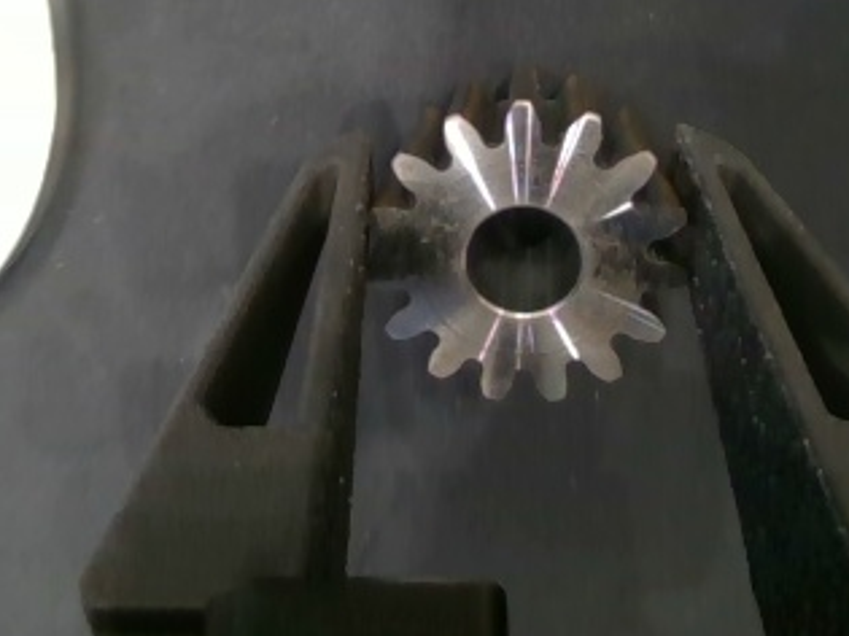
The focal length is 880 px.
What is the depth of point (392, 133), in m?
0.140
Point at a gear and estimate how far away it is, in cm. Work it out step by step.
Pixel: (524, 227)
Edge pixels: (525, 369), (536, 113)
Span in the image = √((536 − 525)² + (369 − 113)²) = 256 px
Actual span ≈ 3.5 cm
Distance from the camera = focal length × actual span / span in the image = 880 × 3.5 / 256 = 12.0 cm
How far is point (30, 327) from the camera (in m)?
0.164
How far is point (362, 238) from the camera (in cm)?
9.9
